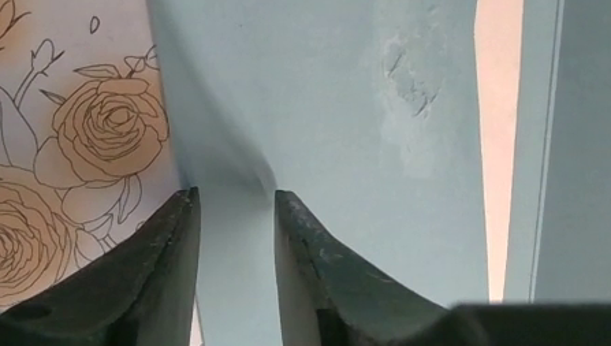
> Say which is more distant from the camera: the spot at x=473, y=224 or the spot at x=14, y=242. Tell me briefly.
It's the spot at x=473, y=224.
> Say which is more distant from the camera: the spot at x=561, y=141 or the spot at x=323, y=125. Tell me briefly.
It's the spot at x=561, y=141.
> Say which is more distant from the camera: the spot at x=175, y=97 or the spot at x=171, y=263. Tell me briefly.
It's the spot at x=175, y=97.
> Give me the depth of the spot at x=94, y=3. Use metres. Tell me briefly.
Roughly 0.123 m from the viewpoint.
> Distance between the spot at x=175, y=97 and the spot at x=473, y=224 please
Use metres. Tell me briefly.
Around 0.102 m.
